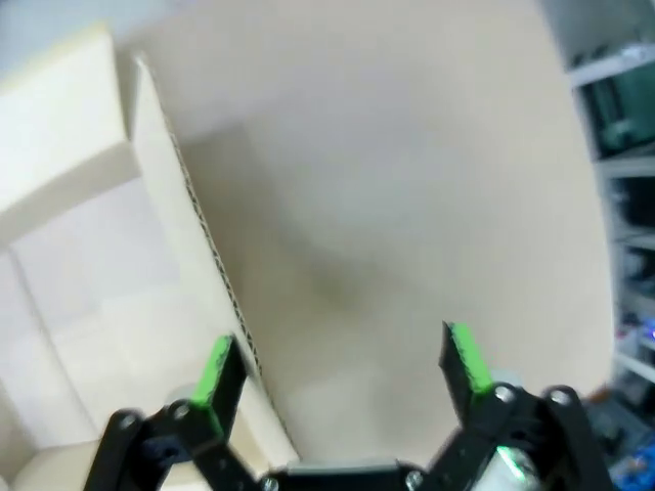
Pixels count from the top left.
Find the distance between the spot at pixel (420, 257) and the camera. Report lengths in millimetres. 349 mm
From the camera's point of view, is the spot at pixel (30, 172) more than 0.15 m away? Yes
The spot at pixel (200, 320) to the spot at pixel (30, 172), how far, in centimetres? 19.9 cm
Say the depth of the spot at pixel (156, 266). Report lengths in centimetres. 31.7 cm
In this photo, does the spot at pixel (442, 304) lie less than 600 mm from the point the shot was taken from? Yes
